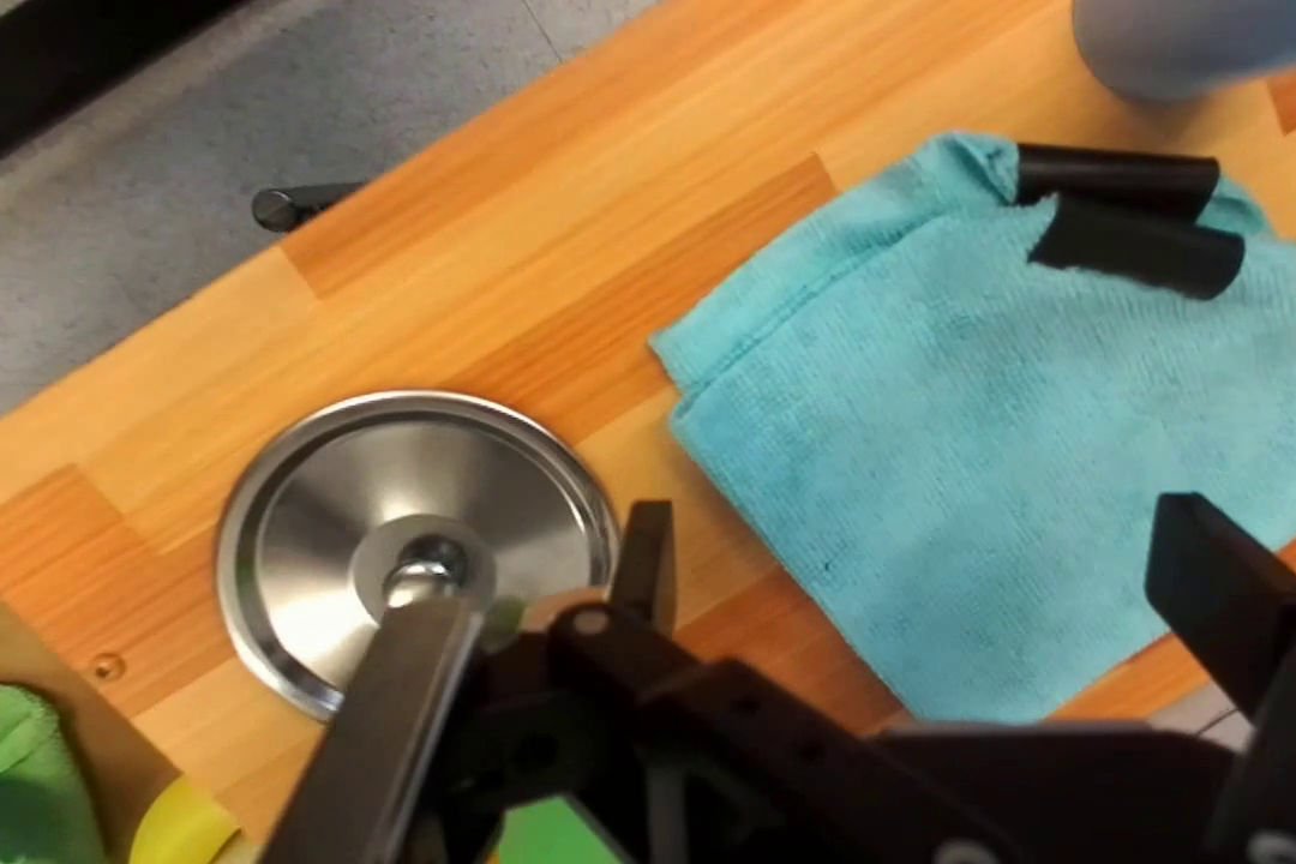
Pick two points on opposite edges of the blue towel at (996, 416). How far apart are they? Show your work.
Physical size ≈ 15.5 cm
Edges: (785, 566), (1266, 226)
Size in the image = √((1266 - 785)² + (566 - 226)²) = 589 px
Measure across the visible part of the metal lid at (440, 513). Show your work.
Physical size ≈ 9.8 cm
Edges: (221, 607), (575, 457)
Size in the image = √((575 - 221)² + (607 - 457)²) = 384 px
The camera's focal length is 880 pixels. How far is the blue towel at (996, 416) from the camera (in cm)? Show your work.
Distance = focal length × physical size / size in the image = 880 × 15.5 / 589 = 23.2 cm
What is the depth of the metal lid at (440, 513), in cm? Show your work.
Distance = focal length × physical size / size in the image = 880 × 9.8 / 384 = 22.5 cm
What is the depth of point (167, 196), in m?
0.71
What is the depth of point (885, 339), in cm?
23.3
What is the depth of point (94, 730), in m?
0.32
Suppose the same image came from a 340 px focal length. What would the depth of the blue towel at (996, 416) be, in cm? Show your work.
Distance = focal length × physical size / size in the image = 340 × 15.5 / 589 = 8.9 cm
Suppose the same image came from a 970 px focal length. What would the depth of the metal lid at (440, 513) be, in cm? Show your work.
Distance = focal length × physical size / size in the image = 970 × 9.8 / 384 = 24.8 cm
